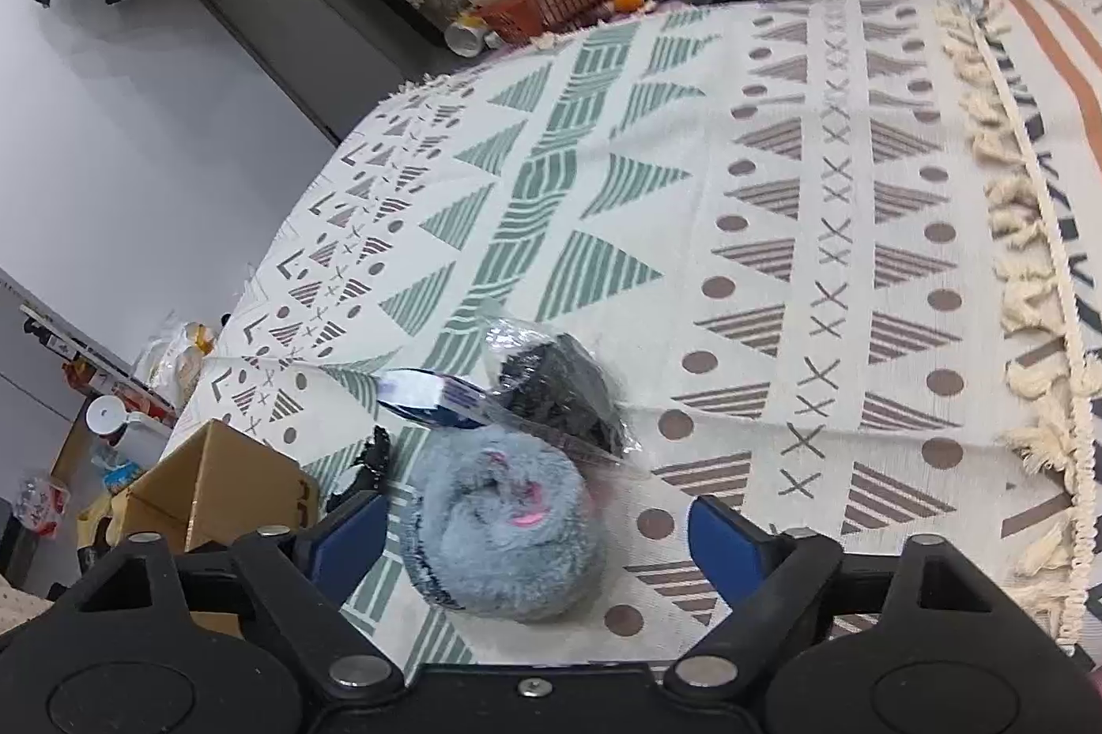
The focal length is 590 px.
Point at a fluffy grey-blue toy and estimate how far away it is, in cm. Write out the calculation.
Pixel: (502, 535)
Edges: (483, 615), (528, 434)
Size in pixels = sqrt((528 - 483)**2 + (615 - 434)**2) = 187 px
True size ~ 7.7 cm
Distance = focal length * true size / size in pixels = 590 * 7.7 / 187 = 24.3 cm
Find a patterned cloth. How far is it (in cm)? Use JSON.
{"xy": [744, 200], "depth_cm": 32.3}
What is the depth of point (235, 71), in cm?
139.4
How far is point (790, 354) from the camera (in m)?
0.263
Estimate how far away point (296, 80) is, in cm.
149.7
